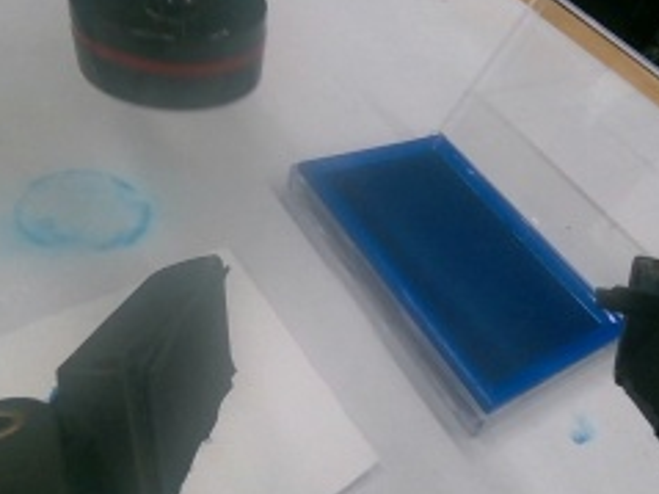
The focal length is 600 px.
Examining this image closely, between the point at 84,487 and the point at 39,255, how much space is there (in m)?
0.175

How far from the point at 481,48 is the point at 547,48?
145 millimetres

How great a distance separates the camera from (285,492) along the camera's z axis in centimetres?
18.0

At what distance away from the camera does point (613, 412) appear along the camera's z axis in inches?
8.85

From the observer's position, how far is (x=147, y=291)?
0.288ft

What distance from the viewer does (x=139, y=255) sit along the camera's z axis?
0.234 meters

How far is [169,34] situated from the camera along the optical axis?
15.3cm

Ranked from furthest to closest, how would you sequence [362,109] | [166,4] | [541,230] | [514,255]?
[362,109] > [541,230] > [514,255] > [166,4]

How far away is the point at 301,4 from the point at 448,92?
117 mm

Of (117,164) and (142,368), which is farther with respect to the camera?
(117,164)

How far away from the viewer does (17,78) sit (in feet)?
0.956

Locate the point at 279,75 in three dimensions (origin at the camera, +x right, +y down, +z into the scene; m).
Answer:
(-0.026, -0.094, 0.339)

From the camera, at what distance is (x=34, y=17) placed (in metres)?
0.328

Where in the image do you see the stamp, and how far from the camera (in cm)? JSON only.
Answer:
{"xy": [169, 9], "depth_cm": 15.8}

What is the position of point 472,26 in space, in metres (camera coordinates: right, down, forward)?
(0.107, -0.162, 0.443)

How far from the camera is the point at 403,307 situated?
0.735ft

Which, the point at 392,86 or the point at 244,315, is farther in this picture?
the point at 392,86
